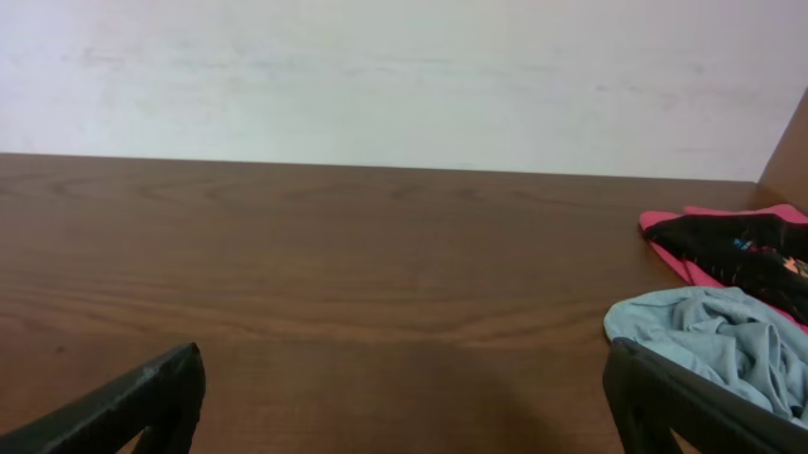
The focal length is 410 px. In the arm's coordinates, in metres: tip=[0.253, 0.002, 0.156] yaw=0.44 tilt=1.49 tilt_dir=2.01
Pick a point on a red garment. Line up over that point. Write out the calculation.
Red garment: pixel (695, 273)
Going straight down, the gripper lands: below the picture
Gap right in the picture: about 0.289 m
Gap up in the picture: about 0.260 m
Picture right, in the arm's axes = (cos(yaw), sin(yaw)) = (cos(0.44), sin(0.44)) = (0.905, 0.426)
Picture up, in the arm's axes = (-sin(yaw), cos(yaw)) = (-0.426, 0.905)
Move = gap right * picture right + gap up * picture up = 0.289 * (0.905, 0.426) + 0.260 * (-0.426, 0.905) = (0.151, 0.358) m
Target = tip + move = (0.253, 0.002) + (0.151, 0.358) = (0.404, 0.360) m
Length of the move = sqrt(0.151^2 + 0.358^2) = 0.389 m
Lined up already (within 0.02 m)? 0.389 >= 0.02, so no
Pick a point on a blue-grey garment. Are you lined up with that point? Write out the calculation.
Blue-grey garment: pixel (708, 327)
Going straight down, the gripper lands: below the picture
Gap right in the picture: about 0.225 m
Gap up in the picture: about 0.157 m
Picture right, in the arm's axes = (cos(yaw), sin(yaw)) = (cos(0.44), sin(0.44)) = (0.905, 0.426)
Picture up, in the arm's axes = (-sin(yaw), cos(yaw)) = (-0.426, 0.905)
Move = gap right * picture right + gap up * picture up = 0.225 * (0.905, 0.426) + 0.157 * (-0.426, 0.905) = (0.137, 0.238) m
Target = tip + move = (0.253, 0.002) + (0.137, 0.238) = (0.390, 0.240) m
Length of the move = sqrt(0.137^2 + 0.238^2) = 0.275 m
Lined up (within 0.02 m)? 0.275 >= 0.02, so no
